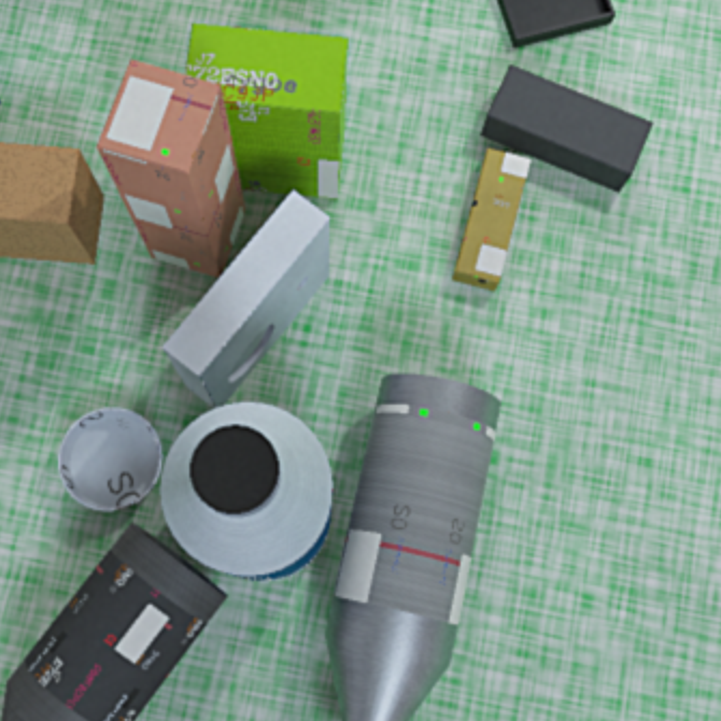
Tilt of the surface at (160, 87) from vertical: 90°
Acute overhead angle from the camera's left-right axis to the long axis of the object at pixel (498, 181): 75°
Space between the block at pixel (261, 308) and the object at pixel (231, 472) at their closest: 24 millimetres
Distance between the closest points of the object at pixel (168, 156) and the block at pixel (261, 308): 23 millimetres
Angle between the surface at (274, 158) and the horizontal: 90°
